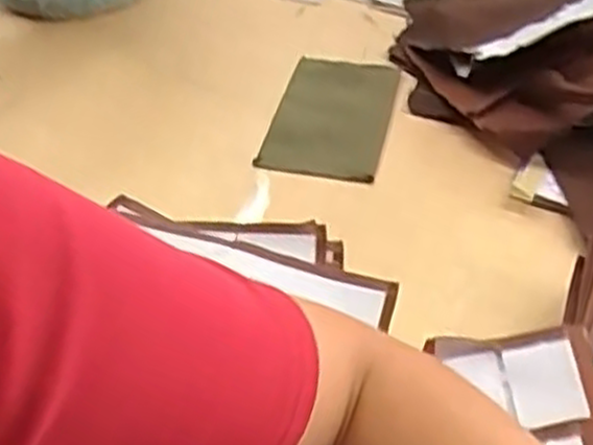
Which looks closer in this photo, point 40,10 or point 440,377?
point 440,377

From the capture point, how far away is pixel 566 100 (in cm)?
70.4

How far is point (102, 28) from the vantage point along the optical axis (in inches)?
36.21

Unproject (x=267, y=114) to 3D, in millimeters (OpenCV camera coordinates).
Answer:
(-28, -107, 806)

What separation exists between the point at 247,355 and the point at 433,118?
0.566 metres

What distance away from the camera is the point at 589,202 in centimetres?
70.6

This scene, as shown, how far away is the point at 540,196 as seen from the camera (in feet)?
2.260

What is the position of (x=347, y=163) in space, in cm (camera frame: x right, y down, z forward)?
(4.6, -5.4, 73.6)

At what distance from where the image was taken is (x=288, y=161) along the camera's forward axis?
733 mm

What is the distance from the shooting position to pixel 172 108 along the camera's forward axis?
84.1 cm

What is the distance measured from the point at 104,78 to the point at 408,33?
0.335 m

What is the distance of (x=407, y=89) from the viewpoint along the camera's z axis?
824 mm

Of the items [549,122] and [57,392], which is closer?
[57,392]

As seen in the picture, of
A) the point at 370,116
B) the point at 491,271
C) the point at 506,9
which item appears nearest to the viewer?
the point at 491,271

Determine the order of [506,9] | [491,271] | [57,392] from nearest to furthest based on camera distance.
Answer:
1. [57,392]
2. [491,271]
3. [506,9]

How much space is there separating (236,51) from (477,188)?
0.341 metres

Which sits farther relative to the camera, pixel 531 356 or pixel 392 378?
pixel 531 356

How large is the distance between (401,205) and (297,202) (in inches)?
3.64

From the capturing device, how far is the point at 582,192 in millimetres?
711

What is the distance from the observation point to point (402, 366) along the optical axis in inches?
11.79

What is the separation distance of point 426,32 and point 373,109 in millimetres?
137

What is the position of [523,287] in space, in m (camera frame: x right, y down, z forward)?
(0.176, 0.050, 0.618)

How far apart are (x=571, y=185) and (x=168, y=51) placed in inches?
17.92
